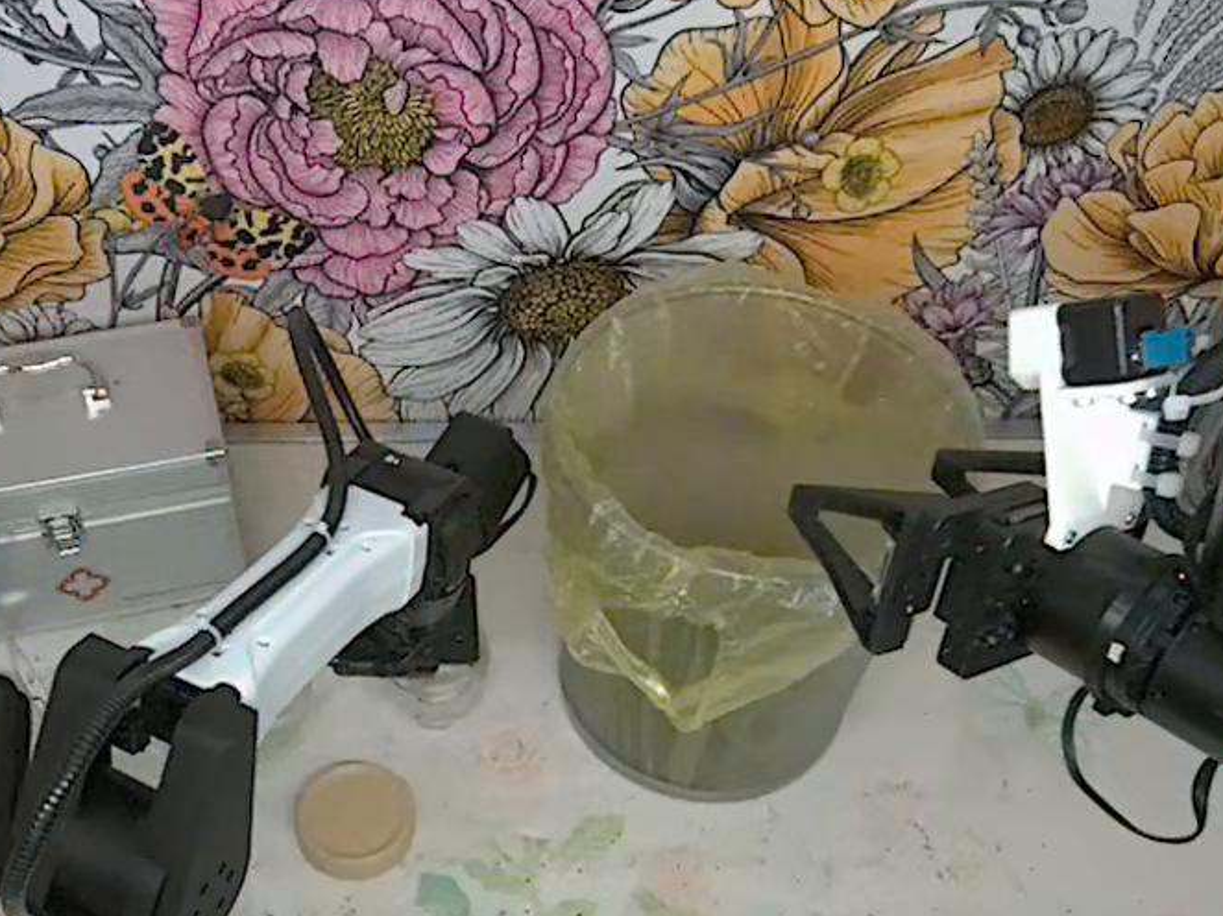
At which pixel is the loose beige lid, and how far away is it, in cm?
(353, 820), 98.7 cm
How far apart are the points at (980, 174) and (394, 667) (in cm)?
59.8
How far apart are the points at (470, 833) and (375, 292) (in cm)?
45.4
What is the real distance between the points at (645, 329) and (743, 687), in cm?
24.9
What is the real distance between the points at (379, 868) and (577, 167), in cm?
54.3
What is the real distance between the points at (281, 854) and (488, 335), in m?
0.48
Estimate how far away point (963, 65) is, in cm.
101.7
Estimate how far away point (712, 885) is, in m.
0.97
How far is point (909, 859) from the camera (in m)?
0.98
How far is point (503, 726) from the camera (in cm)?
104.3
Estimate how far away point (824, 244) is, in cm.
113.0
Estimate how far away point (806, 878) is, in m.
0.97
